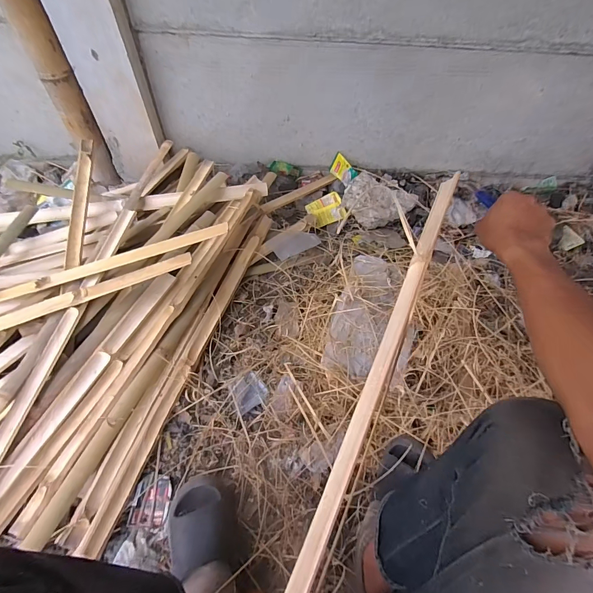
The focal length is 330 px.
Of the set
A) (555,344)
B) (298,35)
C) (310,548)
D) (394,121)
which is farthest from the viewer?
(394,121)

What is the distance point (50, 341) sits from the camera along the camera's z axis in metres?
0.722

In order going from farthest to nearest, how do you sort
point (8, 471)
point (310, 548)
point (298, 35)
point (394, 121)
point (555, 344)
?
point (394, 121)
point (298, 35)
point (8, 471)
point (555, 344)
point (310, 548)

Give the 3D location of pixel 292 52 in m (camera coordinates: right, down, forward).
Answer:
(-0.011, -0.666, 0.898)

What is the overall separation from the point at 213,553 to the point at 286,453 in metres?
0.215

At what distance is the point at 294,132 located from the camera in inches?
42.70

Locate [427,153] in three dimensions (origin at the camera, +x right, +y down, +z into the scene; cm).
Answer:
(45.5, -49.3, 113.8)

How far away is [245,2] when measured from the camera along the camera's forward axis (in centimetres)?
81.2

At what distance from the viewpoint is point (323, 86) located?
970mm

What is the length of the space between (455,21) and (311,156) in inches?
20.45

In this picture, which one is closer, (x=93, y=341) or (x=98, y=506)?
(x=98, y=506)

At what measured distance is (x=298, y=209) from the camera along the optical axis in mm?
1156

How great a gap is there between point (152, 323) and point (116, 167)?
0.672m

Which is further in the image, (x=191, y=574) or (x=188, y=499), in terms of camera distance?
(x=188, y=499)

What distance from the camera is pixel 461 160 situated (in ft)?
3.777

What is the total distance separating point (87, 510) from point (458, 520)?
2.177 ft

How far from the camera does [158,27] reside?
861mm

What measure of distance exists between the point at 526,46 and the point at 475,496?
1.112 metres

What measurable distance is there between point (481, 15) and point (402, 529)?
115.5 cm

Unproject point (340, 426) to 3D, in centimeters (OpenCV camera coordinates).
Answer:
(9.5, 28.1, 71.3)

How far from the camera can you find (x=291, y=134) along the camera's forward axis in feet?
3.574

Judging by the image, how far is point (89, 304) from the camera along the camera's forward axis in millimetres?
753

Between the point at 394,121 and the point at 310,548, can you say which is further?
the point at 394,121
